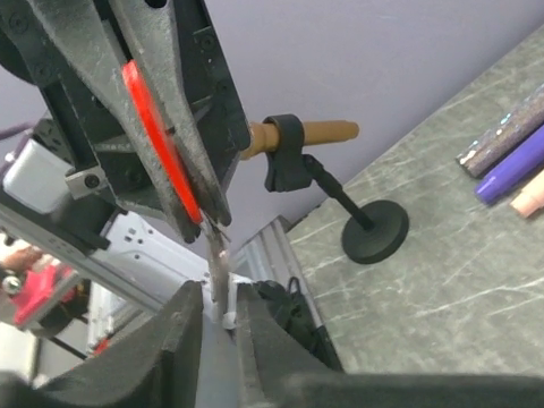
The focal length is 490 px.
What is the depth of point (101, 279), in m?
0.90
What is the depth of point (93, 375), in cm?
7.6
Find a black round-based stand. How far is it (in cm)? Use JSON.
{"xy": [376, 228], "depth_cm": 74.0}
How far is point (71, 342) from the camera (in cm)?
170.3
